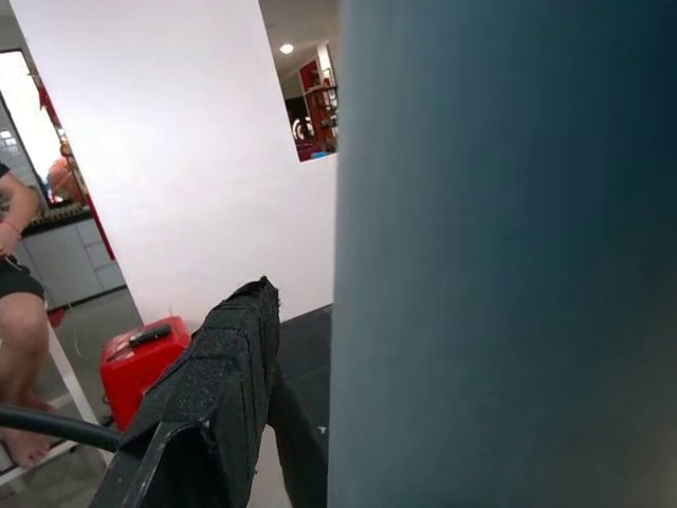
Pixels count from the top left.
The range from the camera to pixel 185,392 is 67 millimeters.
The vector from pixel 254,373 to pixel 216,398 has a length of 17 millimeters.
Relative to the camera, pixel 252,416 sits at a depth of 79 millimeters.
Between pixel 254,373 and pixel 614,265, the one closer to the camera is pixel 614,265.
